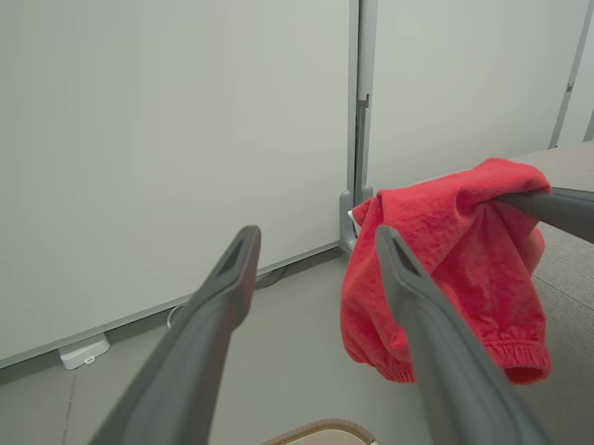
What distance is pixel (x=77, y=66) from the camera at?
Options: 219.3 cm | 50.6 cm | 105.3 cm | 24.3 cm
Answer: 50.6 cm
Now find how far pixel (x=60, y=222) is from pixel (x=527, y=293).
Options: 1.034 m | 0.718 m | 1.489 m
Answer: 0.718 m
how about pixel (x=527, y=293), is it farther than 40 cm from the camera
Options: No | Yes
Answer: No
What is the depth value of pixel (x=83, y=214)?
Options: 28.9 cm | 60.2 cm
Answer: 60.2 cm
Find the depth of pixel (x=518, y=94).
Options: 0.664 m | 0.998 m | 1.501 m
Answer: 0.998 m
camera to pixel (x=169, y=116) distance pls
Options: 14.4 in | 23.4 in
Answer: 23.4 in
